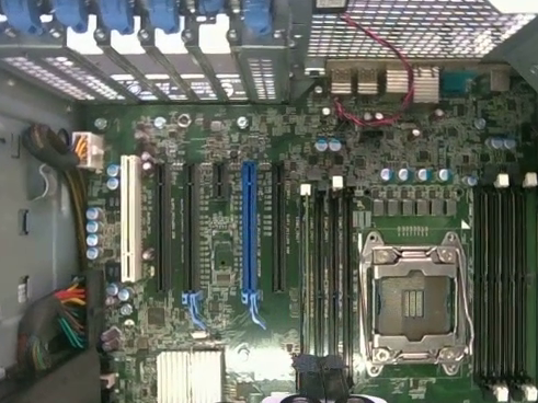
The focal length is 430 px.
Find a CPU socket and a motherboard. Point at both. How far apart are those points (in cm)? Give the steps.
CPU socket: pixel (413, 304), depth ≈ 30.6 cm
Motherboard: pixel (262, 235), depth ≈ 30.7 cm
Offset in the image plane ≈ 11.8 cm
Depth offset = 30.7 − 30.6 = 0.1 cm
Straight-line distance = √(offset in the image plane² + depth offset²) = √(11.8² + 0.1²) = 11.8 cm
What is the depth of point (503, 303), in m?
0.308
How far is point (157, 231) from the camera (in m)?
0.299
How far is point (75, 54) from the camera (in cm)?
20.9
